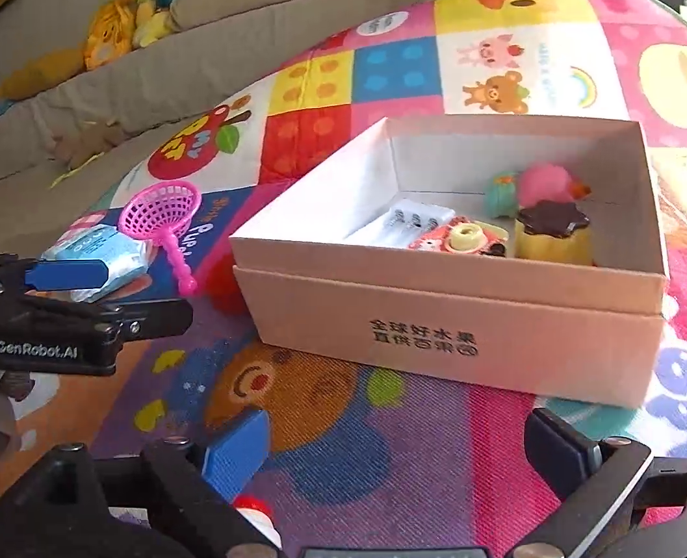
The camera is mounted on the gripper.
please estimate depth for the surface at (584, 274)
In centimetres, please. around 16.0 centimetres
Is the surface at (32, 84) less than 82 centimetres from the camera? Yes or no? no
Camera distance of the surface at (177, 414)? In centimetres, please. around 24.3 centimetres
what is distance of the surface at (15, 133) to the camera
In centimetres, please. around 164.8 centimetres
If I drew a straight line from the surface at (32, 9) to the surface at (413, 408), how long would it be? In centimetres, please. around 233.1 centimetres
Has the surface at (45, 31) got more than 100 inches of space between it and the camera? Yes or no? no
